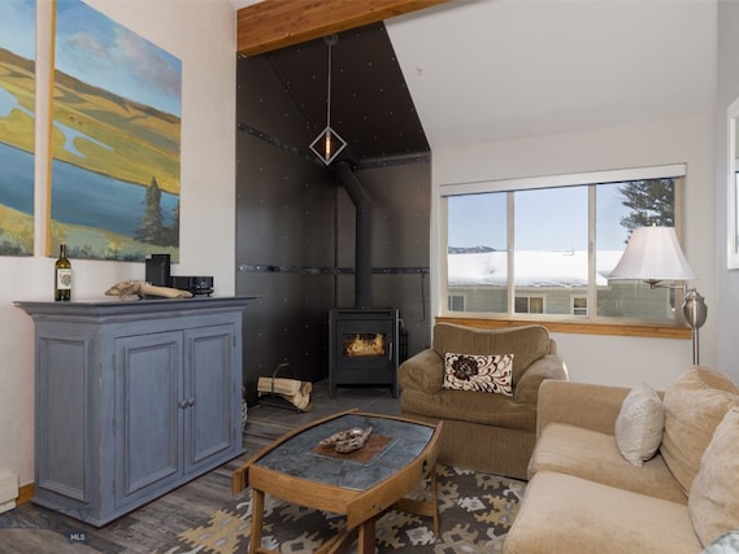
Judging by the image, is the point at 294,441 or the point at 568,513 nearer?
the point at 568,513

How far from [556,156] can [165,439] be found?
426cm

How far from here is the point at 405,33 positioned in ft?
12.5

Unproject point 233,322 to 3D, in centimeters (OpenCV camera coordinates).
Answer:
(-91, 30, 281)

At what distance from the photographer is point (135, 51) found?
2.77m

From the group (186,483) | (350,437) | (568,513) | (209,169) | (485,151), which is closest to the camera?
(568,513)

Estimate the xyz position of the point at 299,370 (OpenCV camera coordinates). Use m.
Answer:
(-0.76, 1.01, 4.59)

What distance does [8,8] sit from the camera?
208 cm

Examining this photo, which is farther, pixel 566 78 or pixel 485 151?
pixel 485 151

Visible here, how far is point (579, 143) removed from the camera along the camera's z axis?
4.36 m

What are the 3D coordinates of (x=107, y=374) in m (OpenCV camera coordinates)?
(-1.24, 0.46, 1.98)

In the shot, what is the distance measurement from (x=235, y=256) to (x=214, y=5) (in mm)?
2091

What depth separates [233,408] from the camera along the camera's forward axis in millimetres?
2784

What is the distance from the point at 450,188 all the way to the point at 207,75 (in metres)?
2.74

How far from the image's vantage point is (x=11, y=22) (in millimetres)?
2092

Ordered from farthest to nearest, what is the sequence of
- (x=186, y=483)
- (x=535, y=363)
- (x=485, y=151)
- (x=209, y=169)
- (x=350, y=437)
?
1. (x=485, y=151)
2. (x=209, y=169)
3. (x=535, y=363)
4. (x=186, y=483)
5. (x=350, y=437)

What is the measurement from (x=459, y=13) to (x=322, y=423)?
3.38 metres

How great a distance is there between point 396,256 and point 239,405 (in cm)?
275

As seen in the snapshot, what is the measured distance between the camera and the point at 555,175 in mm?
4453

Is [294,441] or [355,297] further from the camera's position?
[355,297]

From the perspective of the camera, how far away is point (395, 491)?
62.7 inches

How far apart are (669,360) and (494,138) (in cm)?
271

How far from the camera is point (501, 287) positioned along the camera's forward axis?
15.8 ft
